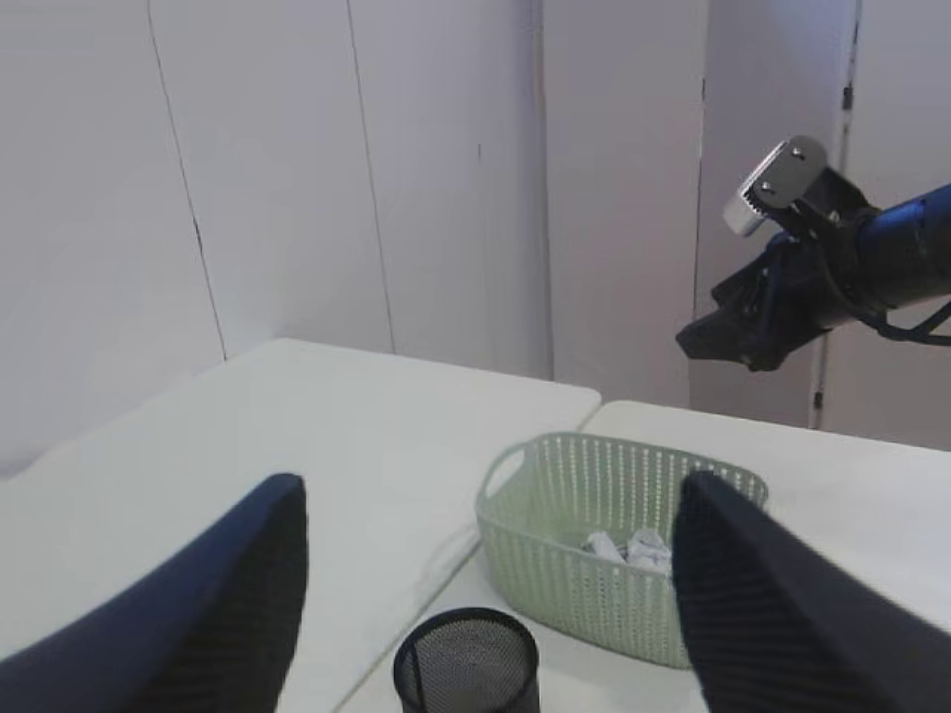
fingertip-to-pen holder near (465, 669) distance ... 38.7 centimetres.
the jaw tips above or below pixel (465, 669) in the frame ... Above.
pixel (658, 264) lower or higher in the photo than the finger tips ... Higher.
